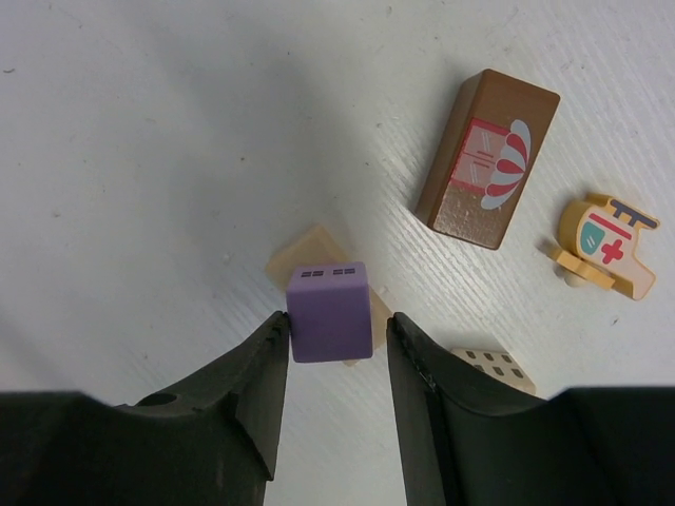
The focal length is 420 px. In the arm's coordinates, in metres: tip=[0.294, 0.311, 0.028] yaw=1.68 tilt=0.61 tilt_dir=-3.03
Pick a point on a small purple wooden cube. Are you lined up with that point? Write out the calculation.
Small purple wooden cube: at (330, 306)
Where the gripper would land, going straight down: (337, 319)
Error right in the picture ≈ -0.003 m
Error up in the picture ≈ 0.004 m
Picture right, in the arm's axes = (cos(yaw), sin(yaw)) = (cos(1.68), sin(1.68)) = (-0.109, 0.994)
Picture up, in the arm's axes = (-sin(yaw), cos(yaw)) = (-0.994, -0.109)
Move = error right · picture right + error up · picture up = -0.003 · (-0.109, 0.994) + 0.004 · (-0.994, -0.109) = (-0.004, -0.003) m
New position = tip + move = (0.294, 0.311) + (-0.004, -0.003) = (0.290, 0.308) m
Distance to move = √((-0.004)² + (-0.003)²) = 0.005 m
Lined up (within 0.02 m)? 0.005 < 0.02, so yes
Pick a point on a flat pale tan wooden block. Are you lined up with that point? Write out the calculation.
Flat pale tan wooden block: at (308, 253)
Where the gripper would land, going straight down: (337, 319)
Error right in the picture ≈ -0.013 m
Error up in the picture ≈ 0.018 m
Picture right, in the arm's axes = (cos(yaw), sin(yaw)) = (cos(1.68), sin(1.68)) = (-0.109, 0.994)
Picture up, in the arm's axes = (-sin(yaw), cos(yaw)) = (-0.994, -0.109)
Move = error right · picture right + error up · picture up = -0.013 · (-0.109, 0.994) + 0.018 · (-0.994, -0.109) = (-0.016, -0.015) m
New position = tip + move = (0.294, 0.311) + (-0.016, -0.015) = (0.278, 0.296) m
Distance to move = √((-0.016)² + (-0.015)²) = 0.022 m
Lined up (within 0.02 m)? 0.022 ≥ 0.02, so no
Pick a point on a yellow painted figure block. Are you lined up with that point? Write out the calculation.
Yellow painted figure block: at (609, 245)
Where the gripper would land, going straight down: (337, 319)
Error right in the picture ≈ 0.114 m
Error up in the picture ≈ 0.020 m
Picture right, in the arm's axes = (cos(yaw), sin(yaw)) = (cos(1.68), sin(1.68)) = (-0.109, 0.994)
Picture up, in the arm's axes = (-sin(yaw), cos(yaw)) = (-0.994, -0.109)
Move = error right · picture right + error up · picture up = 0.114 · (-0.109, 0.994) + 0.020 · (-0.994, -0.109) = (-0.032, 0.111) m
New position = tip + move = (0.294, 0.311) + (-0.032, 0.111) = (0.262, 0.422) m
Distance to move = √((-0.032)² + 0.111²) = 0.116 m
Lined up (within 0.02 m)? 0.116 ≥ 0.02, so no
